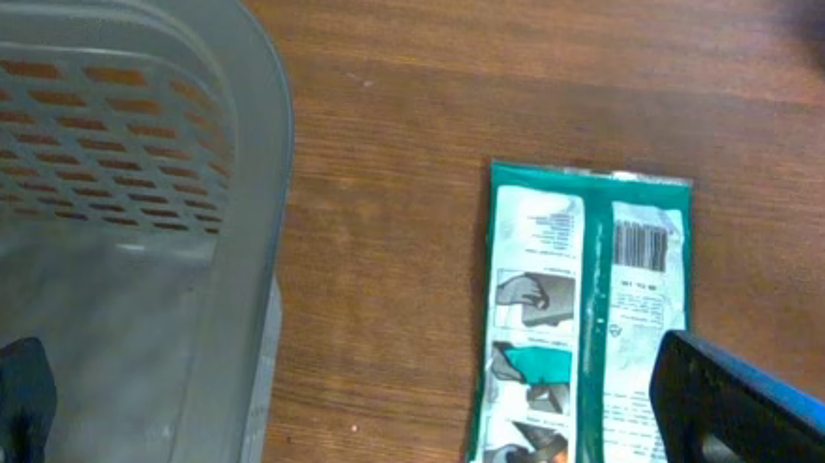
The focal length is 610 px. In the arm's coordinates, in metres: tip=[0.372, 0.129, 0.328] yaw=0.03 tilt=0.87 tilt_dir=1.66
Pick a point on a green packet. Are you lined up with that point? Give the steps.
Green packet: pixel (589, 229)
Where the gripper would land if it went straight down: (386, 408)
Offset right in the image ~ 0.144 m
Offset up in the image ~ 0.116 m
Image right, in the arm's axes = (cos(yaw), sin(yaw)) = (cos(0.03), sin(0.03)) = (1.000, 0.030)
Image up, in the arm's axes = (-sin(yaw), cos(yaw)) = (-0.030, 1.000)
Move = offset right * image right + offset up * image up = 0.144 * (1.000, 0.030) + 0.116 * (-0.030, 1.000) = (0.141, 0.120) m
Target = tip + move = (0.372, 0.129) + (0.141, 0.120) = (0.513, 0.249) m
Distance to move = sqrt(0.141**2 + 0.120**2) = 0.185 m
Lined up (within 0.02 m)? 0.185 >= 0.02, so no
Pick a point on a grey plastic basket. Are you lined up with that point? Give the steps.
Grey plastic basket: pixel (23, 107)
Where the gripper would land if it went straight down: (386, 408)
Offset right in the image ~ -0.155 m
Offset up in the image ~ 0.118 m
Image right, in the arm's axes = (cos(yaw), sin(yaw)) = (cos(0.03), sin(0.03)) = (1.000, 0.030)
Image up, in the arm's axes = (-sin(yaw), cos(yaw)) = (-0.030, 1.000)
Move = offset right * image right + offset up * image up = -0.155 * (1.000, 0.030) + 0.118 * (-0.030, 1.000) = (-0.159, 0.113) m
Target = tip + move = (0.372, 0.129) + (-0.159, 0.113) = (0.213, 0.242) m
Distance to move = sqrt((-0.159)**2 + 0.113**2) = 0.195 m
Lined up (within 0.02 m)? 0.195 >= 0.02, so no
